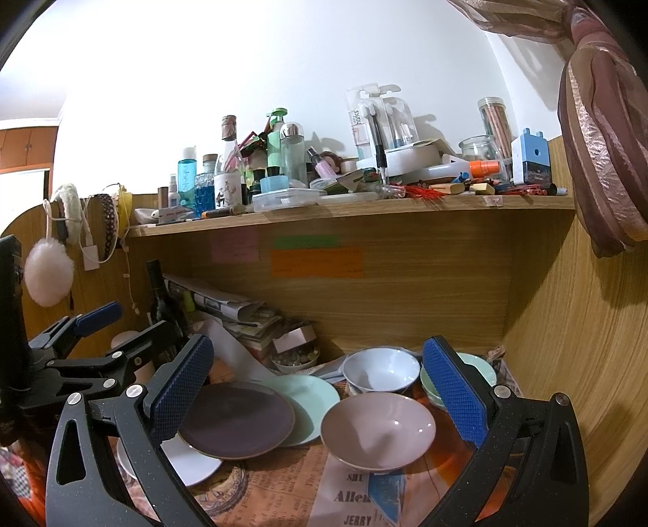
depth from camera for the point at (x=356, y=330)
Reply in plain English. Along the camera's viewing axis, the point at (x=356, y=330) is 512 mm out.
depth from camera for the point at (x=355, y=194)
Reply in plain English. Along the camera's viewing axis, the point at (x=355, y=194) is 250 mm out.
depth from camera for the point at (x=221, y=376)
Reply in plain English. Along the camera's viewing axis, the point at (x=221, y=376) is 441 mm out.
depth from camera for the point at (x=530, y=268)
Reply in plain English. Along the camera's viewing axis, the point at (x=530, y=268) is 301 mm out.
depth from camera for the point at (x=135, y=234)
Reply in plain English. Along the camera's viewing axis, the point at (x=135, y=234) is 392 mm out.
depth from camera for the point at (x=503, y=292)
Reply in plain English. Along the camera's viewing axis, the point at (x=503, y=292) is 371 mm out.
